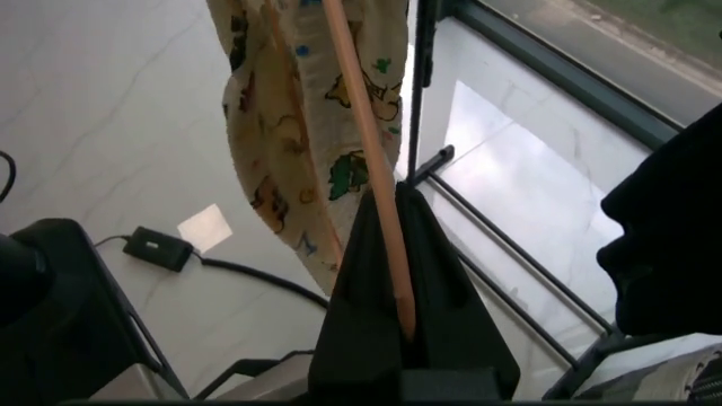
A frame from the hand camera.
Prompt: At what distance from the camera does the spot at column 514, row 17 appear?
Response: 139.9 cm

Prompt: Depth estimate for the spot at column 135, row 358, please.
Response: 33.4 cm

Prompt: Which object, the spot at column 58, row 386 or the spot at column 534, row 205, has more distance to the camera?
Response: the spot at column 534, row 205

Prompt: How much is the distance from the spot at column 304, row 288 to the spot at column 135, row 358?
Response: 75.7 cm

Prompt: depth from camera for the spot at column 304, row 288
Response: 108.2 cm

